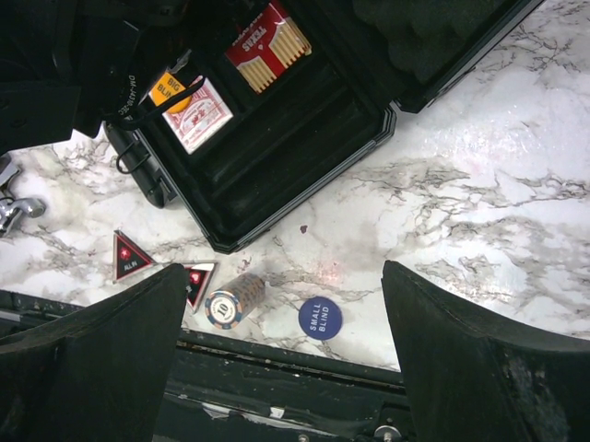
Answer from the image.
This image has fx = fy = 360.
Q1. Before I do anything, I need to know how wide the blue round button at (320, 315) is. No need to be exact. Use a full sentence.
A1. Side to side, the width of the blue round button at (320, 315) is about 47mm.

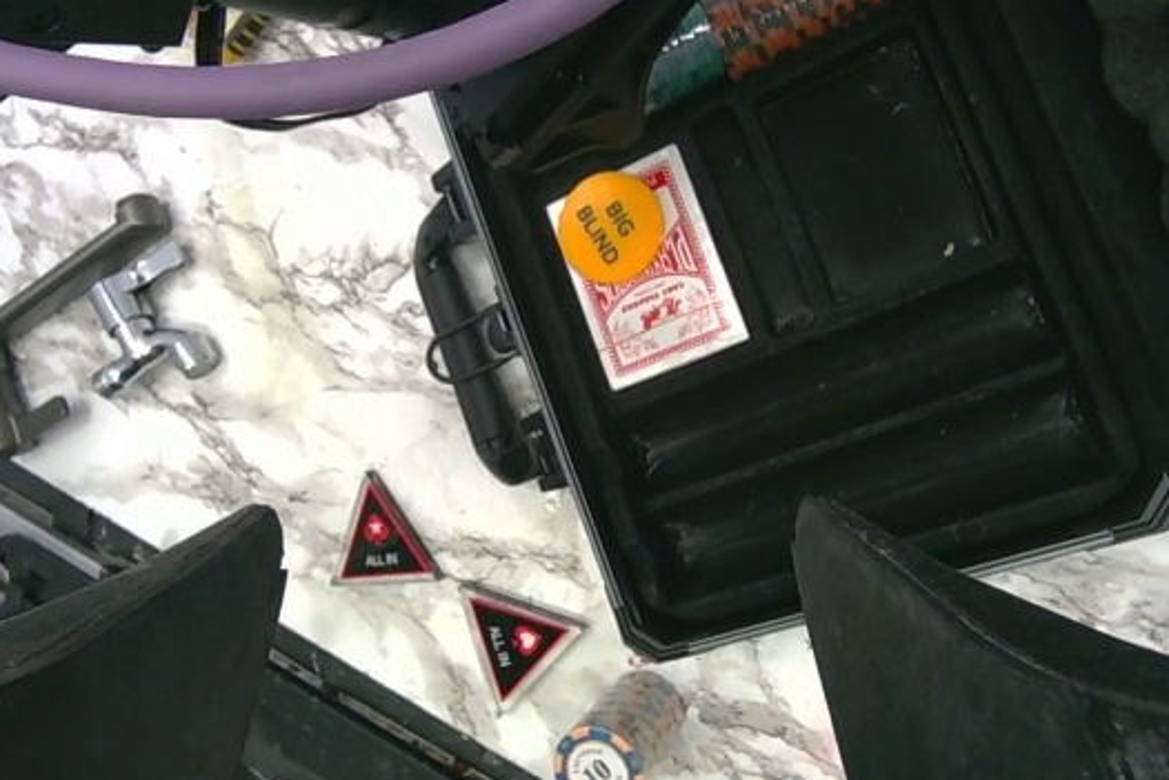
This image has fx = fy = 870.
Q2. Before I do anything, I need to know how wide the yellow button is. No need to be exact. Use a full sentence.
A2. Side to side, the width of the yellow button is about 47mm.

